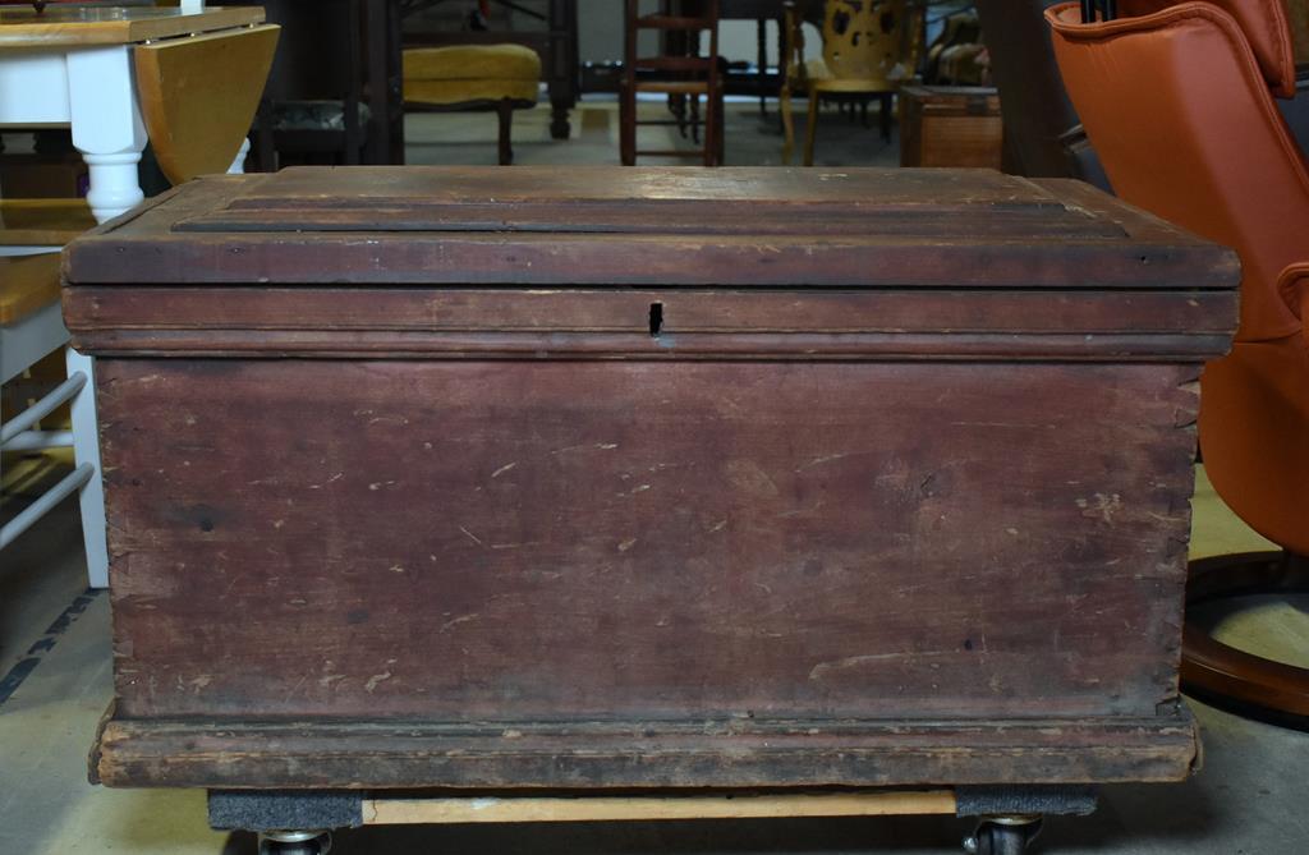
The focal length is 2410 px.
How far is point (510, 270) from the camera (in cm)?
233.8
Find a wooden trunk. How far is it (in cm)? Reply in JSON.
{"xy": [646, 474], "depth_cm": 239.5}
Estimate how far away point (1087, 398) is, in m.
2.39
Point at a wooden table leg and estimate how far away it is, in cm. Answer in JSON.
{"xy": [106, 125], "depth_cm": 304.9}
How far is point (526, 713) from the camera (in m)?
2.45
